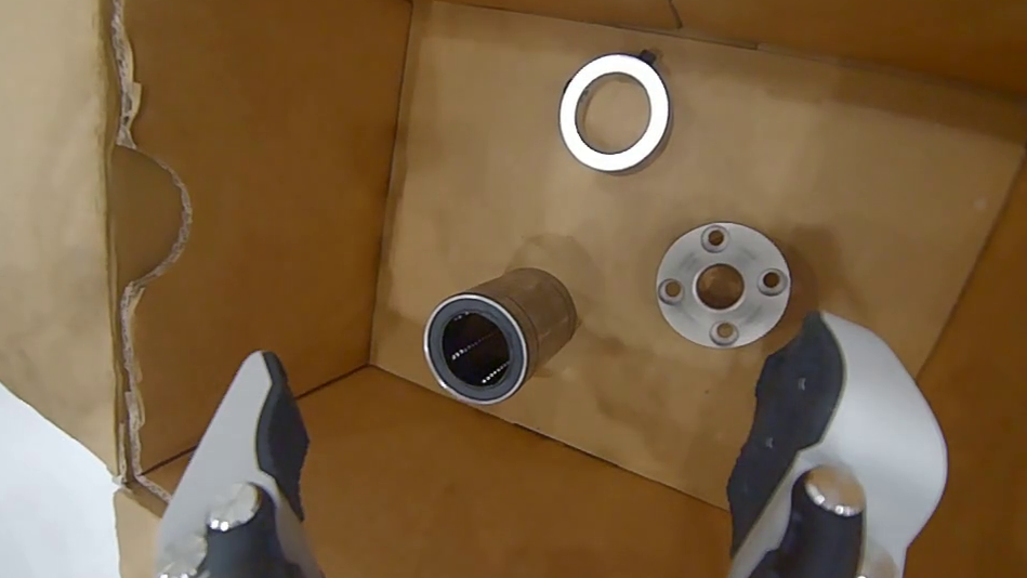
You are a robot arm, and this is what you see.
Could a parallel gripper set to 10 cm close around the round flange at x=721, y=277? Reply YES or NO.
YES
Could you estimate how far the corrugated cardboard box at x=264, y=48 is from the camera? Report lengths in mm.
roughly 205 mm
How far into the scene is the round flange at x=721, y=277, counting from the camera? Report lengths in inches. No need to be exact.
roughly 9 in
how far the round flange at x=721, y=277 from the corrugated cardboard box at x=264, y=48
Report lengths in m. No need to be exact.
roughly 0.22 m
